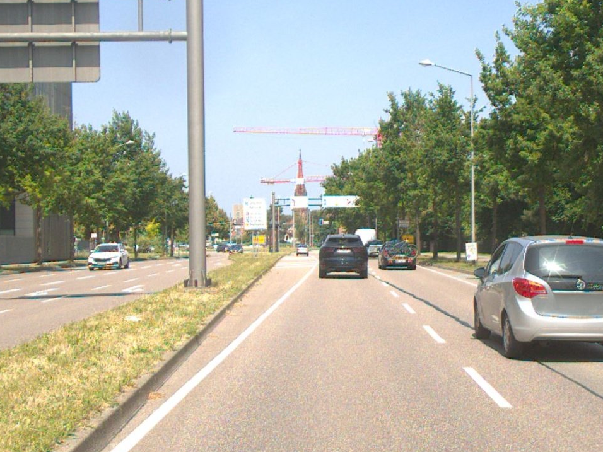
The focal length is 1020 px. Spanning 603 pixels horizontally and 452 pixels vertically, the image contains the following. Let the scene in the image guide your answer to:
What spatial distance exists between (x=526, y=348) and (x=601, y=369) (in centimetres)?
94

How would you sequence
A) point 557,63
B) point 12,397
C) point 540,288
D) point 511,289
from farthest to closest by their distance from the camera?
point 557,63 → point 511,289 → point 540,288 → point 12,397

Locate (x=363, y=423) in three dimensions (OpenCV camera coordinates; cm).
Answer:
(52, 158, 855)

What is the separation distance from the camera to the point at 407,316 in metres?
20.4

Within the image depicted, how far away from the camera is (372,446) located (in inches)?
298

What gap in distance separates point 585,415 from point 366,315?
11479mm

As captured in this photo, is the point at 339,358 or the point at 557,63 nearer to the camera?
the point at 339,358

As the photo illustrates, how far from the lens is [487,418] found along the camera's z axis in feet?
29.0

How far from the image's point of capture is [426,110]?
221 feet

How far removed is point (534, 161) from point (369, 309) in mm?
15749

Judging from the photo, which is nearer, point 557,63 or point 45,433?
point 45,433

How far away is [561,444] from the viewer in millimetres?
7651

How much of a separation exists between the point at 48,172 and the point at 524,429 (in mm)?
58845

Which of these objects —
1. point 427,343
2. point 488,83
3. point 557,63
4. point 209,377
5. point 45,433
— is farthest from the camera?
point 488,83

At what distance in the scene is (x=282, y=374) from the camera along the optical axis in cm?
1173

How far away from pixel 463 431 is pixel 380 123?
6989cm

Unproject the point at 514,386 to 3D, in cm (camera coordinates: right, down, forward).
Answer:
(229, 164, 1085)

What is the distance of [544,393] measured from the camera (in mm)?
10284

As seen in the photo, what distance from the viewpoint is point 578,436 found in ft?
26.4

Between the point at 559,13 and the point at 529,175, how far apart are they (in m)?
10.6

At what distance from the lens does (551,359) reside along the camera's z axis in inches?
521

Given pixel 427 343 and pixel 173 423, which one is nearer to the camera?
pixel 173 423

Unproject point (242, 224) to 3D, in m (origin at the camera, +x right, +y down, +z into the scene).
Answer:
(-4.03, -0.10, 70.15)
